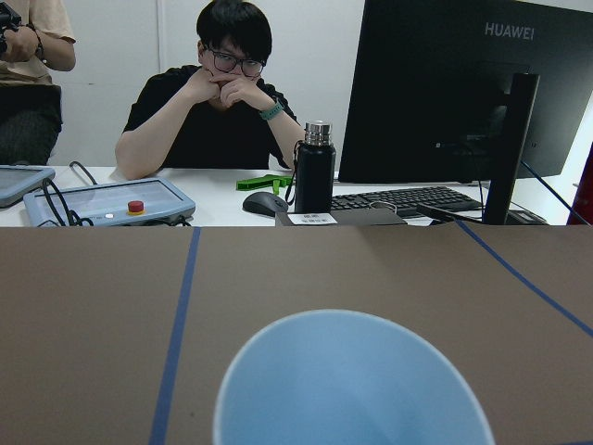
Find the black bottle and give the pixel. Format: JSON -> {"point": [315, 171]}
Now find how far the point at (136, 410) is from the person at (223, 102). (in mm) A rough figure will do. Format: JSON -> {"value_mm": 892}
